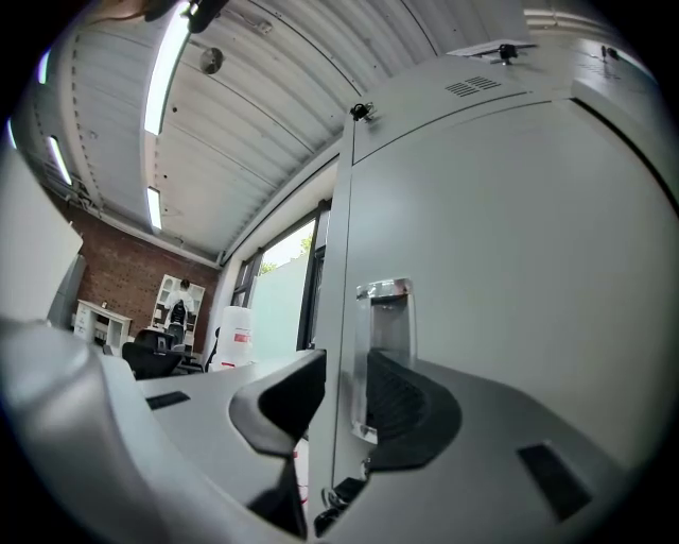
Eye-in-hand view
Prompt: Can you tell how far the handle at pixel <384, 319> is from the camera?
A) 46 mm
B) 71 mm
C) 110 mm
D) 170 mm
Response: C

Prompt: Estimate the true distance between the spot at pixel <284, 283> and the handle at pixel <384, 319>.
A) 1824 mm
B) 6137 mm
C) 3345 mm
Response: A

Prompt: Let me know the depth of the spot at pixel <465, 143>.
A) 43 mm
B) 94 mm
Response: B

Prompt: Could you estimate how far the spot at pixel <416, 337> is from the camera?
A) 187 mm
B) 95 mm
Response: B

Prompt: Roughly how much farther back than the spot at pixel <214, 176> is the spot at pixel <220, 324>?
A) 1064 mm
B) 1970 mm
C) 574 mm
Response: A

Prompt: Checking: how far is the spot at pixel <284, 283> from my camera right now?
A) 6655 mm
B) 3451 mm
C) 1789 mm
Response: C

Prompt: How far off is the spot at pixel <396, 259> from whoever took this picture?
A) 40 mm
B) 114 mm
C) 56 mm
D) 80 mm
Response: B

